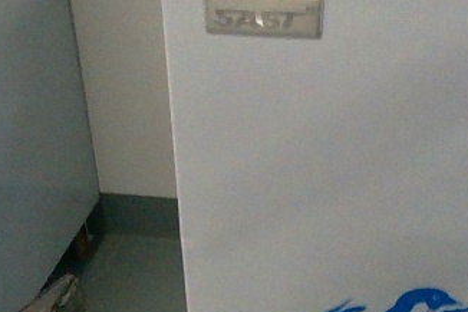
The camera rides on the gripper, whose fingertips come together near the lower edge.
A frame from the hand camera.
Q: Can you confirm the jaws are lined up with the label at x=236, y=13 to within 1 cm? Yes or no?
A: no
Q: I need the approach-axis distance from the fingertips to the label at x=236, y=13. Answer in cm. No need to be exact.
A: about 27 cm
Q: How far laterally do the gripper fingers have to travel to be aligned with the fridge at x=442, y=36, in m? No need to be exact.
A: right: 0.10 m
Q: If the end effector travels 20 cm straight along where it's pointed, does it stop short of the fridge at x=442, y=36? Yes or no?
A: yes
